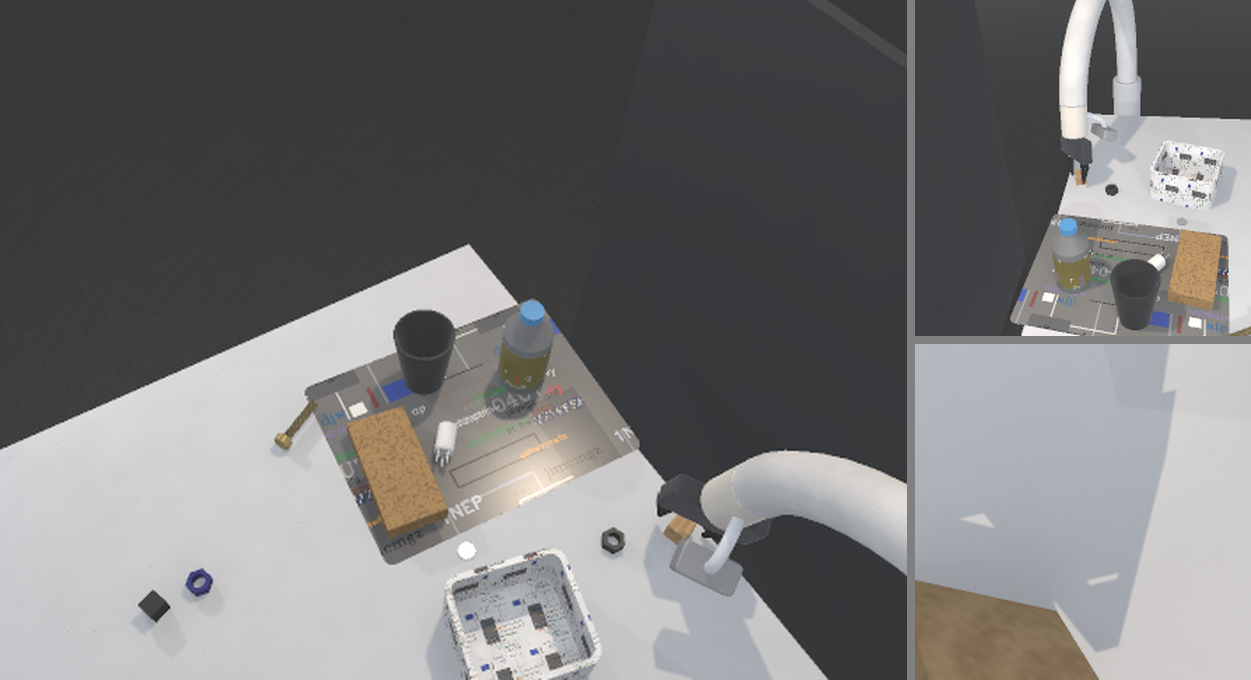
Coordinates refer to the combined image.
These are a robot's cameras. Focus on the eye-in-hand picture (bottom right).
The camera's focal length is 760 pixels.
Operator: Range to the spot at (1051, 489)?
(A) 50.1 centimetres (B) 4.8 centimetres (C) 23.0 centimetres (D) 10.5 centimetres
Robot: D
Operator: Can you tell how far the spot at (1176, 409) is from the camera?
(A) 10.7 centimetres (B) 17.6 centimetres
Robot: A
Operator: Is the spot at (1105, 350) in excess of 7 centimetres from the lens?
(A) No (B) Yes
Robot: B
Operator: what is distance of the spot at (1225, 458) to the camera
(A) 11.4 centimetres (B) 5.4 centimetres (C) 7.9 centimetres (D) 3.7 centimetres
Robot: A
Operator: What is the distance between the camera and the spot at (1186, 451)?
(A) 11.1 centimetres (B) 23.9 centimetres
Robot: A
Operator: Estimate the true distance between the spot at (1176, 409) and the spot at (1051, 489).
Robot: 2.0 centimetres
